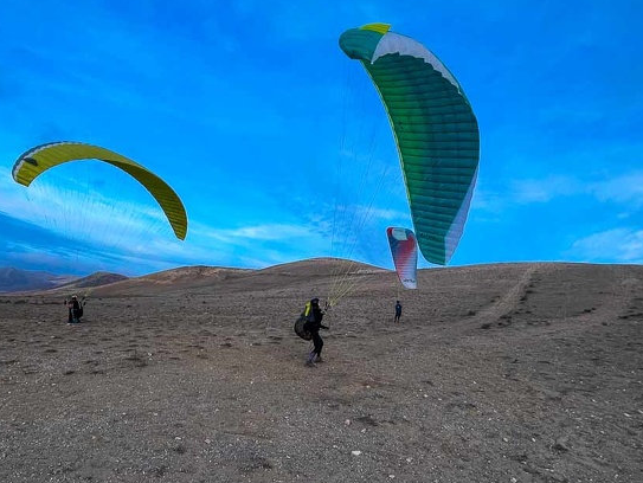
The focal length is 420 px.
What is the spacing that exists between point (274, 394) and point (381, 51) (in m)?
7.92

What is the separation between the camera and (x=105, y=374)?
8.93 m

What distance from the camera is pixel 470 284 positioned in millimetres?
36071

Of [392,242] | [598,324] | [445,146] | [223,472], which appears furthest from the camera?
[598,324]

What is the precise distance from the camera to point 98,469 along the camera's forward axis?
202 inches

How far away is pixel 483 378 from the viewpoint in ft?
35.4

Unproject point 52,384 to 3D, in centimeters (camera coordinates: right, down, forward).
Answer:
(-562, 299, 805)

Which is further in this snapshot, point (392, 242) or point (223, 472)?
point (392, 242)

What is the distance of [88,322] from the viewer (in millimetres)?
16776

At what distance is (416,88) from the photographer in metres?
10.2

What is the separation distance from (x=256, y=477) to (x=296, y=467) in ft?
2.06

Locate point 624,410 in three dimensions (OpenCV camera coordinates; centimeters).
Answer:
(612, 347, 891)

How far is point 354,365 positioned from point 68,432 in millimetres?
7358

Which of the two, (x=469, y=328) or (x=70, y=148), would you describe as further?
(x=469, y=328)

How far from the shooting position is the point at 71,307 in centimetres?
1626

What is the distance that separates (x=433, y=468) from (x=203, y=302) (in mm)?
23300

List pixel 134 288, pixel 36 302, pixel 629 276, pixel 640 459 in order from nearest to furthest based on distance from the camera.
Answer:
pixel 640 459, pixel 36 302, pixel 629 276, pixel 134 288

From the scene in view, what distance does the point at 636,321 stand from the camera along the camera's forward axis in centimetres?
1904

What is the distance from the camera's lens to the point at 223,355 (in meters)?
11.5

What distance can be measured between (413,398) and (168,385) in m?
5.28

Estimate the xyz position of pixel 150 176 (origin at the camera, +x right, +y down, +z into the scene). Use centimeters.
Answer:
(-599, -222, 1413)

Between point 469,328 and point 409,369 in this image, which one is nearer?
point 409,369

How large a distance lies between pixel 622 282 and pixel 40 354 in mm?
38294
